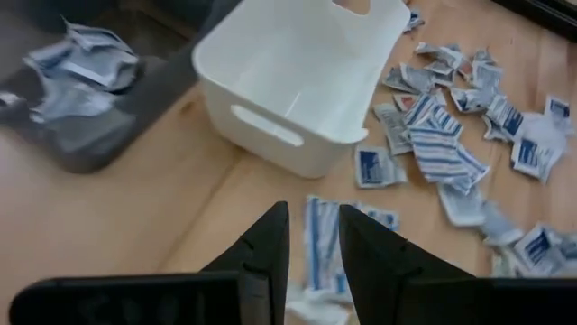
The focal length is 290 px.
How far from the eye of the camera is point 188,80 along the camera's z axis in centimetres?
30.5

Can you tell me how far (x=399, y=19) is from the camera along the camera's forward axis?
0.304 meters

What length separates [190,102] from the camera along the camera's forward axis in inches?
11.61

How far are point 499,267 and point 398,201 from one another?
115 millimetres

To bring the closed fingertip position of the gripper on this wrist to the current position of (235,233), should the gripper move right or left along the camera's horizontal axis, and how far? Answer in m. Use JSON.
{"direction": "left", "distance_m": 0.057}

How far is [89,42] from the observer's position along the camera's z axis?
26.0 cm

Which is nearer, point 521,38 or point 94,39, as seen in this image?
point 94,39

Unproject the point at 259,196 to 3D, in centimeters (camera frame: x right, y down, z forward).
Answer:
(-2.9, 2.8, 26.6)

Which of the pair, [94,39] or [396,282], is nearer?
[396,282]

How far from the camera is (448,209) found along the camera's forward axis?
297 mm

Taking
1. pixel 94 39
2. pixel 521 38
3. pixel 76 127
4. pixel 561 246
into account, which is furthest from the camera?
pixel 521 38

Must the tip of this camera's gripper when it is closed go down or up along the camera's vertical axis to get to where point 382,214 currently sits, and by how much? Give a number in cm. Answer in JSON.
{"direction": "down", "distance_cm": 2.9}

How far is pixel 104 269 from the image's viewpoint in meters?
0.215

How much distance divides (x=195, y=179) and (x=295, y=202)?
0.304ft

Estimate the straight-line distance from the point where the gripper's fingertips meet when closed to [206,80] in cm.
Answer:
15.2

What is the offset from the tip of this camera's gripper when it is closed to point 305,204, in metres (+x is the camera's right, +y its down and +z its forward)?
(0.003, 0.017, 0.163)

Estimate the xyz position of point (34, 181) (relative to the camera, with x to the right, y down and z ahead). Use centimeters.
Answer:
(-20.5, 1.3, 23.1)

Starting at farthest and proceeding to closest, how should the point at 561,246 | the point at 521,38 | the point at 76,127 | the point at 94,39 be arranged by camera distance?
the point at 521,38 → the point at 561,246 → the point at 94,39 → the point at 76,127

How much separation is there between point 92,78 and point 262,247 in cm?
25.9

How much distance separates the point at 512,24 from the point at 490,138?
11.72 inches

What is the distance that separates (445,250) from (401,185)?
0.245 ft

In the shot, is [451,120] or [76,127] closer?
[76,127]

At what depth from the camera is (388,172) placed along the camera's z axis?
305 mm

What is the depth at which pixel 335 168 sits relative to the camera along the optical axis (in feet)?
0.978

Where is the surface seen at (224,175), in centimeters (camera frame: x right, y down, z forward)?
(-6.1, 0.9, 26.8)

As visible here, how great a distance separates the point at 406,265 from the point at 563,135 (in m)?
0.493

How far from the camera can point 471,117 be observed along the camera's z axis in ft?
1.240
